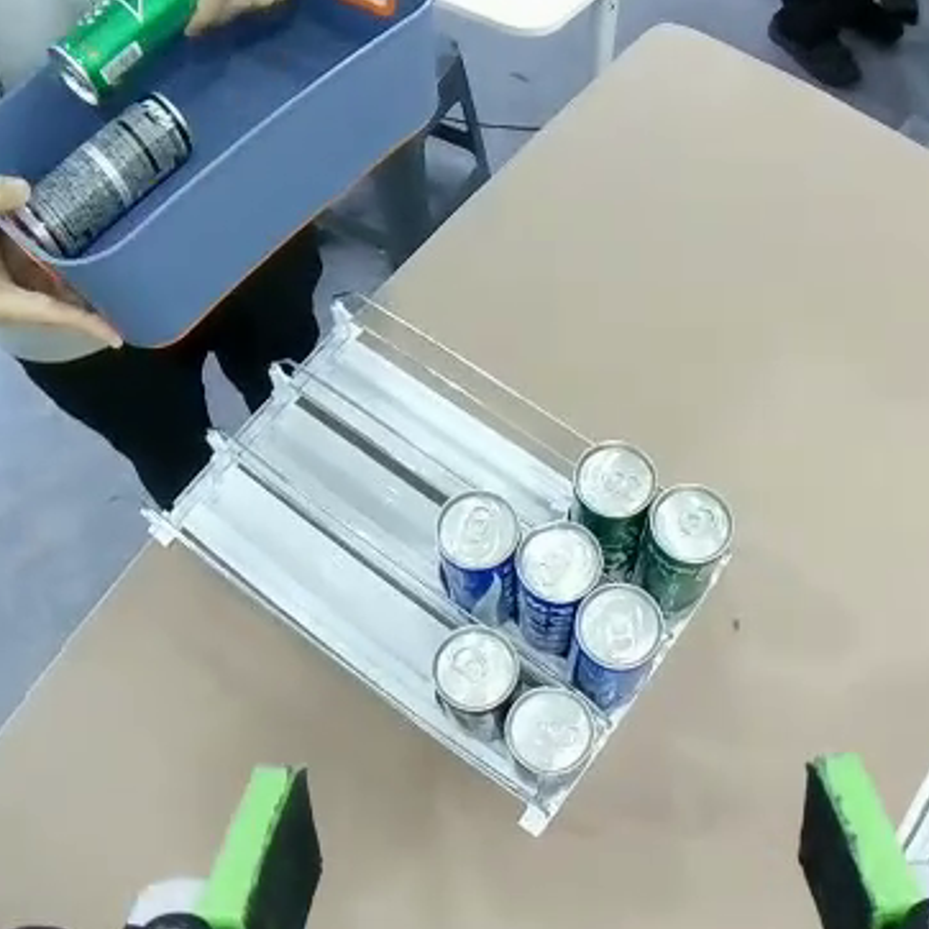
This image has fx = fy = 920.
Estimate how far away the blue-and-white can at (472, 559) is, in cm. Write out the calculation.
Actual size ≈ 4.3 cm
Edge pixels: (441, 559), (513, 559)
Apparent size = 513 − 441 = 72 px
Depth = focal length × actual size ÷ apparent size = 920 × 4.3 ÷ 72 = 54.9 cm
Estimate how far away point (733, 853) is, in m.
0.612
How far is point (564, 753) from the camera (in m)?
0.515
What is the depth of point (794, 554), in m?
0.703
